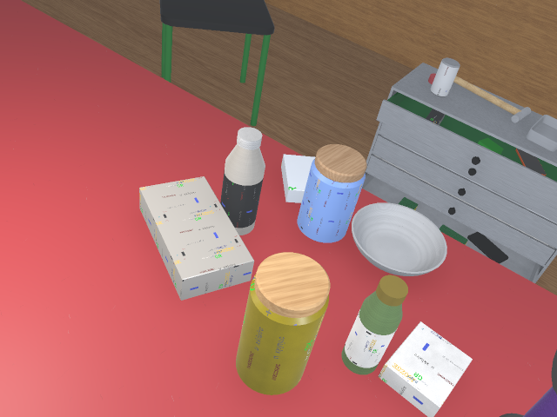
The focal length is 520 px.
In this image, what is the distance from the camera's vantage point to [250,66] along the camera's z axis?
2.783 meters

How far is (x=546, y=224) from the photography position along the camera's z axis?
1.741m

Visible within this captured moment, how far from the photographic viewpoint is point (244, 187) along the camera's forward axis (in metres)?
0.668

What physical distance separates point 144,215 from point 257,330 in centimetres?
29.6

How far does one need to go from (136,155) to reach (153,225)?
0.186 metres

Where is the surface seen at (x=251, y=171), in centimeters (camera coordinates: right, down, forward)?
(-3.4, -4.6, 65.6)

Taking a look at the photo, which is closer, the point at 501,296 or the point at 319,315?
the point at 319,315

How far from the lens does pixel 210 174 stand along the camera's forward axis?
815 millimetres

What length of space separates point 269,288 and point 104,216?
33.6cm

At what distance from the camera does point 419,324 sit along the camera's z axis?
62.5 centimetres

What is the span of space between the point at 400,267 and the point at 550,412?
29.4 centimetres

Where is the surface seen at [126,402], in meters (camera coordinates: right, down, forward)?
(-0.151, 0.193, 0.530)

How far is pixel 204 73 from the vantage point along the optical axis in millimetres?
2644

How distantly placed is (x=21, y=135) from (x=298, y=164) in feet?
1.383

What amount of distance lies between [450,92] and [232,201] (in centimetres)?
144.2

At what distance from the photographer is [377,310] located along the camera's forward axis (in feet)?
1.737

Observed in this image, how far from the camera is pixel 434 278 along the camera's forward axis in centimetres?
72.6

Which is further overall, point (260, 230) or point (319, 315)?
point (260, 230)

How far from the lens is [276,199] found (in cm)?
79.7

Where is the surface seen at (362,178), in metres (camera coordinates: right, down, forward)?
(0.111, -0.040, 0.686)
